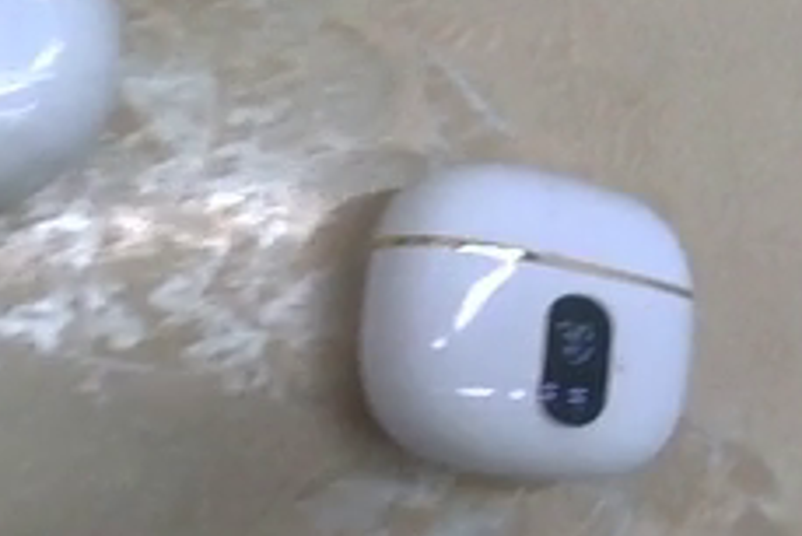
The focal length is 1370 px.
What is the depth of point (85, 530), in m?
0.184
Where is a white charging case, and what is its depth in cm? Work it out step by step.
Position in the image: (523, 352)
Edge pixels: (509, 478), (547, 172)
Apparent size = √((547 - 509)² + (478 - 172)²) = 308 px
Physical size ≈ 4.4 cm
Distance from the camera = focal length × physical size / apparent size = 1370 × 4.4 / 308 = 19.6 cm
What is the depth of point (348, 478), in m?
0.204
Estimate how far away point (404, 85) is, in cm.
21.1
